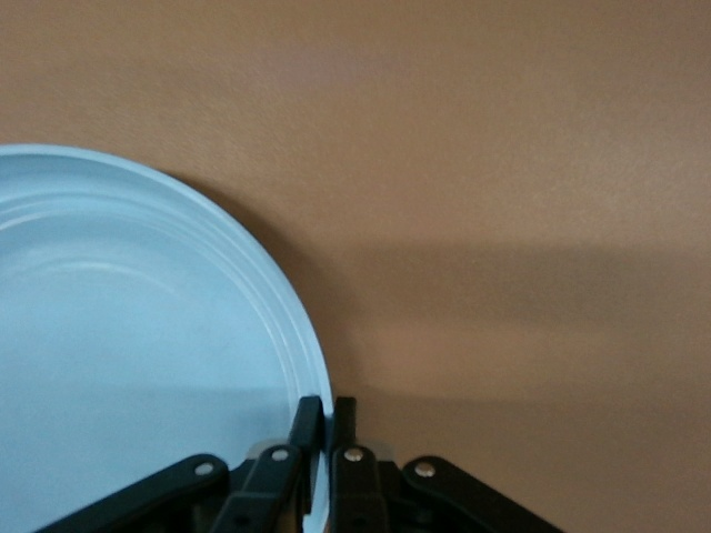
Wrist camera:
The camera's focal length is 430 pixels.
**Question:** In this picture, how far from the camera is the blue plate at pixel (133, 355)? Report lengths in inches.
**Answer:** 6.5

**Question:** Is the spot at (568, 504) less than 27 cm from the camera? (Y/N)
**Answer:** Y

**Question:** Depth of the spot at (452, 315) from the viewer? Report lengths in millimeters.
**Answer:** 166

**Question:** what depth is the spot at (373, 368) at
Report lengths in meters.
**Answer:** 0.168

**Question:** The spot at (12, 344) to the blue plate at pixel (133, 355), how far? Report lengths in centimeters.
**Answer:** 4.6

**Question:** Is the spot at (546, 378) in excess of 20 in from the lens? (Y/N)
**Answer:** N

